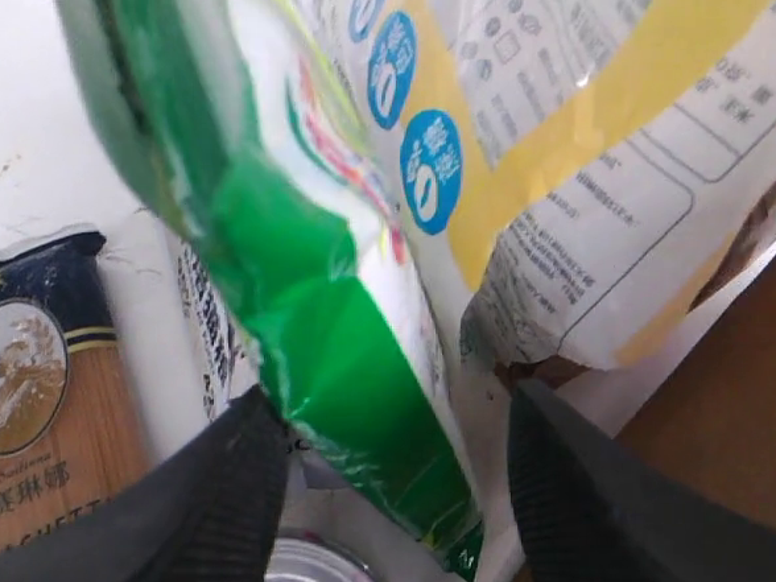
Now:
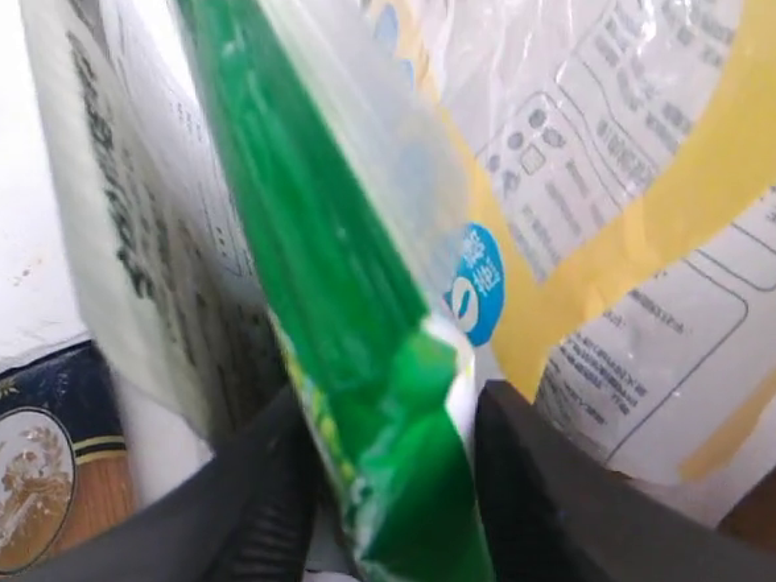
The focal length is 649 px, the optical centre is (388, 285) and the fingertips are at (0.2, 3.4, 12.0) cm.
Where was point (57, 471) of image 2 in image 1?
[49, 359]
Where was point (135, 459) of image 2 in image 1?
[129, 350]
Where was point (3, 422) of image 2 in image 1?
out of view
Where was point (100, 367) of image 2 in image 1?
[88, 261]
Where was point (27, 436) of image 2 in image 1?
[17, 326]
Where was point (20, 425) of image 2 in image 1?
[10, 316]
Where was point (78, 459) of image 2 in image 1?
[70, 348]
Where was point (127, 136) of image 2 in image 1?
out of view
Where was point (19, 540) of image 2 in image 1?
[15, 423]
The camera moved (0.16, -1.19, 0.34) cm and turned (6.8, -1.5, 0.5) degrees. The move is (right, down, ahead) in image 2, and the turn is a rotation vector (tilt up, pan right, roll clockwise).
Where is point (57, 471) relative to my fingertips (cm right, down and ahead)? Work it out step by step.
In image 1: (49, 359)
Lens distortion: small
Corrected for the turn = (49, 359) rotated by (-6.8, 1.5, -0.5) degrees = (65, 440)
Parallax in y = 440 - 471 = -31 px
Pixels from centre = 440 - 285 = 155 px
Depth = (focal length * move down - pixels from centre * move ahead) / parallax = (649 * (-1.19) - 155 * 0.34) / (-31) = (-772.31 - 52.7) / (-31) = -825.01 / (-31) = 26.6 cm
Right of the camera ≈ -13.4 cm
Down from the camera ≈ 7.5 cm
From the fingertips = (right, down, depth) - fingertips = (-13.4, 7.5, 26.6) - (0.2, 3.4, 12.0) = (-13.6, 4.1, 14.6) cm
Is that point where the fingertips would close? no
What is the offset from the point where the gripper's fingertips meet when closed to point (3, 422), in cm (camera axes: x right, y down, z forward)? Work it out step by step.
In image 1: out of view, so can't triangulate
Depth ≈ 28.8 cm
Right of the camera ≈ -16.9 cm
Down from the camera ≈ 6.0 cm
From the fingertips = (right, down, depth) - fingertips = (-16.9, 6.0, 28.8) - (0.2, 3.4, 12.0) = (-17.1, 2.6, 16.8) cm
Is that point where the fingertips would close? no
